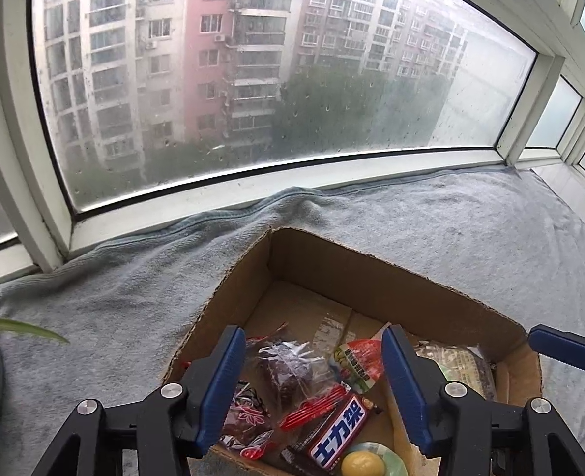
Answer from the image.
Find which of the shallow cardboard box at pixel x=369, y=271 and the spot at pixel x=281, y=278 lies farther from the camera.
the spot at pixel x=281, y=278
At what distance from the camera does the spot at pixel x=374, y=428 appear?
185 mm
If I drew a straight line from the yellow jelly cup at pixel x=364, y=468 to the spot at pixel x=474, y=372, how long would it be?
108 mm
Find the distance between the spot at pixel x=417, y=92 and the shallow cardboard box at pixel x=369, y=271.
311 mm
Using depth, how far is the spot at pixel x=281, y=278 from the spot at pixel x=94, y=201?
220 mm
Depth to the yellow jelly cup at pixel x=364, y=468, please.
147 mm
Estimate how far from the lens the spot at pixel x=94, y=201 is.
277 mm
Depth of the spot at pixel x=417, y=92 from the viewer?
385 mm
